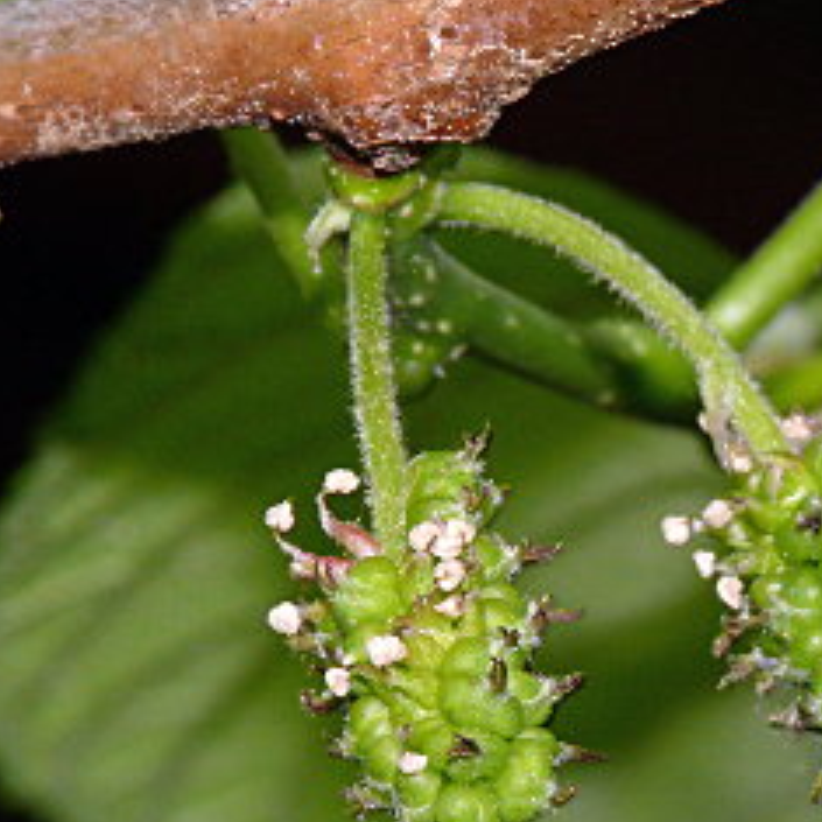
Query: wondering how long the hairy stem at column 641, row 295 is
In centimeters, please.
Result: 1.2 centimetres
